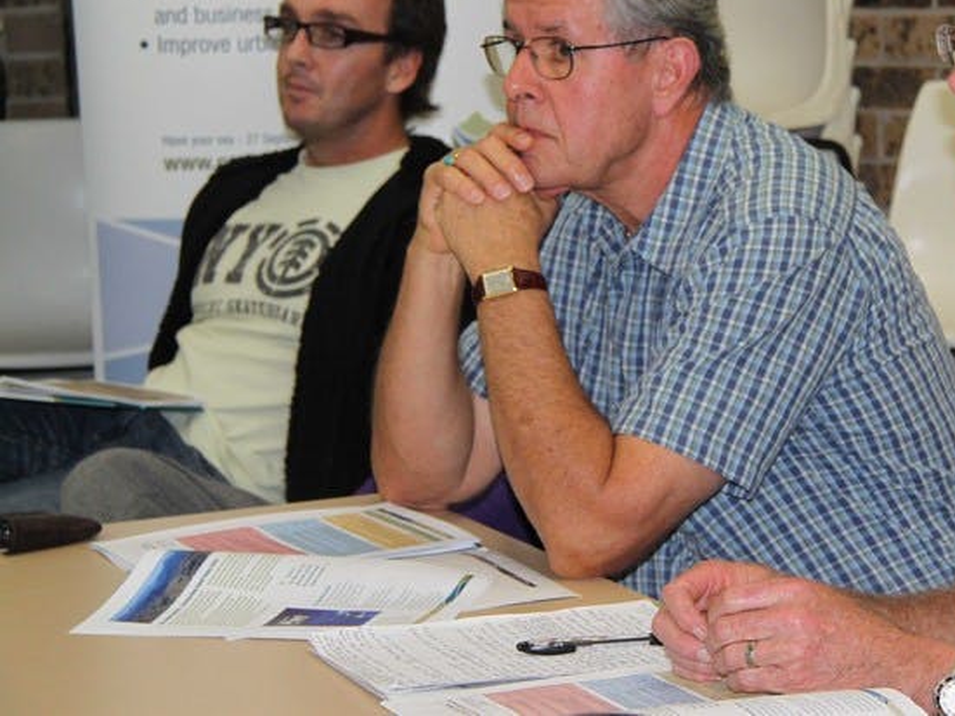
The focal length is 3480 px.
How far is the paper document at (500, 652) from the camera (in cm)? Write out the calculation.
Edges: (317, 654), (652, 622)
Actual size ~ 30.0 cm
Size in pixels = sqrt((652 - 317)**2 + (654 - 622)**2) = 337 px
Depth = focal length * actual size / size in pixels = 3480 * 30.0 / 337 = 309.8 cm
